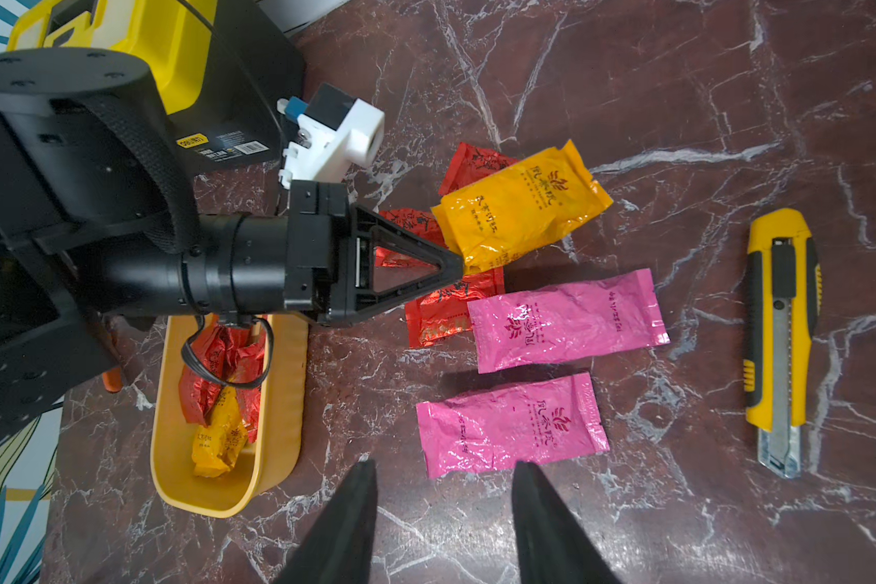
The yellow-orange storage box located at <281, 400> sits 35 cm from the camera.
The gripper's remaining advance to be level with the yellow utility knife located at <778, 339> is 12 cm.
The lateral correction needed for the yellow-orange storage box located at <281, 400> is to the left.
